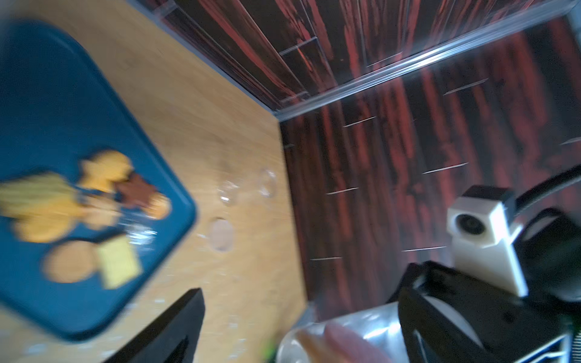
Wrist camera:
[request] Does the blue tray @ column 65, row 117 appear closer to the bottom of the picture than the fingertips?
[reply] no
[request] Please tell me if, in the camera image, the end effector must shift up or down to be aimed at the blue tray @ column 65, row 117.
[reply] up
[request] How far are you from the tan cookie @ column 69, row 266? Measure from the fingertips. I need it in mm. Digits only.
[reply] 285
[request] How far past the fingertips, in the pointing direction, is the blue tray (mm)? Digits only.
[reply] 195
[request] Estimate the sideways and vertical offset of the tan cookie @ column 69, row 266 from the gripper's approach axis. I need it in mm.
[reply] left by 251 and down by 89
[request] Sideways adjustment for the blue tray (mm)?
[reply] left by 285
